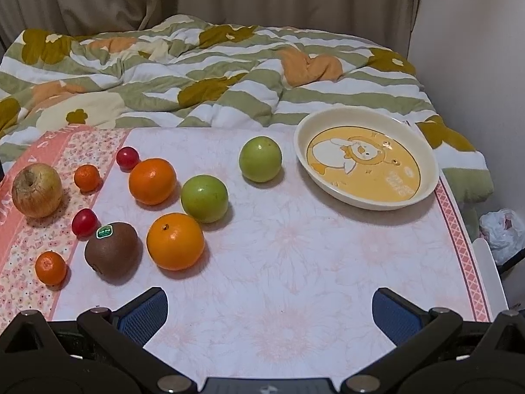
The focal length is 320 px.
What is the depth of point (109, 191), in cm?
38.6
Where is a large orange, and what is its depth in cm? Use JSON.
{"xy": [175, 242], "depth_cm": 29.2}
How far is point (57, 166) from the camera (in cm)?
41.4
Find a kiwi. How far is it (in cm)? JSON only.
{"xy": [113, 249], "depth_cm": 29.0}
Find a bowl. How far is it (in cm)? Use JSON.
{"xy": [369, 160], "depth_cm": 42.8}
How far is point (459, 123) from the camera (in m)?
0.953
